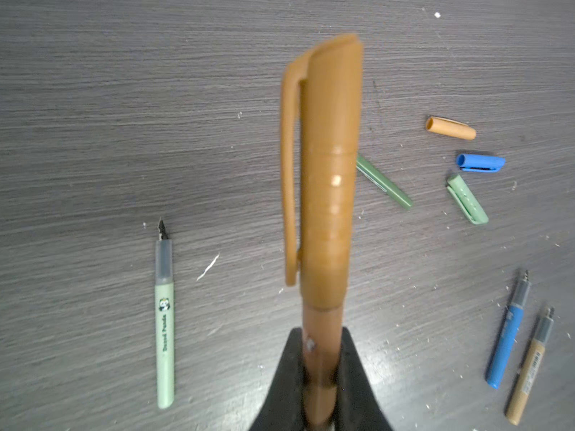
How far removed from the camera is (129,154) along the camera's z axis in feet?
0.667

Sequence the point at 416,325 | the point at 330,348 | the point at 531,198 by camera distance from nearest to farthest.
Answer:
the point at 330,348 < the point at 416,325 < the point at 531,198

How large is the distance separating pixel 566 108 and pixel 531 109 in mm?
69

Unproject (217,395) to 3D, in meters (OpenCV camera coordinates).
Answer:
(-0.052, 0.129, 0.198)

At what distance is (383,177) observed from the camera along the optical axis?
8.76 inches

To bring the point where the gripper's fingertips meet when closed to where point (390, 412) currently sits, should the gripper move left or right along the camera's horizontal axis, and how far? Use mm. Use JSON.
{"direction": "right", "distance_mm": 83}

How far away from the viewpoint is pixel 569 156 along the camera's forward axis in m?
0.273

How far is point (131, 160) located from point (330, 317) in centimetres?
20.3

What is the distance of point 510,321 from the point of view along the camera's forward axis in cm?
23.1

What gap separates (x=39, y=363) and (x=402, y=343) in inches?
10.85

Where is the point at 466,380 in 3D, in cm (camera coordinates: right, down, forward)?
(18.0, 15.5, 22.7)

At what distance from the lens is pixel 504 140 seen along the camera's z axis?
258 mm

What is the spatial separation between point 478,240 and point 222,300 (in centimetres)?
26.5

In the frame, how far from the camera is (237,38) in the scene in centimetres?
22.3

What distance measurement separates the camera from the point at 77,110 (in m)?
0.201

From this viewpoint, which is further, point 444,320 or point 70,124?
point 444,320

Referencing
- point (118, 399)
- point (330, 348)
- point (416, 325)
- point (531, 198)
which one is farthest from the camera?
point (531, 198)

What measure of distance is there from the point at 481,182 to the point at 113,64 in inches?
14.58

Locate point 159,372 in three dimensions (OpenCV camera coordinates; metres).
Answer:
(-0.089, 0.103, 0.188)

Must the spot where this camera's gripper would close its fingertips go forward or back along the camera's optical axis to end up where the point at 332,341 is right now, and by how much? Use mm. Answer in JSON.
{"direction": "back", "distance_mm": 28}

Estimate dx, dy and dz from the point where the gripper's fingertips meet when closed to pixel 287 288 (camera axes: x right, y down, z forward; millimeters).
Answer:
(-10, 11, 116)

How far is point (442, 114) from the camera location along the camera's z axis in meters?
0.249

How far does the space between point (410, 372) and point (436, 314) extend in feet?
0.187

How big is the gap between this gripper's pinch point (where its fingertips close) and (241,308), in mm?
122

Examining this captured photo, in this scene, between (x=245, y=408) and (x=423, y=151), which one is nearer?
(x=245, y=408)

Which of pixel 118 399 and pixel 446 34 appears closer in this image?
pixel 118 399

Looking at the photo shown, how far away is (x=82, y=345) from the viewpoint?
0.190 meters
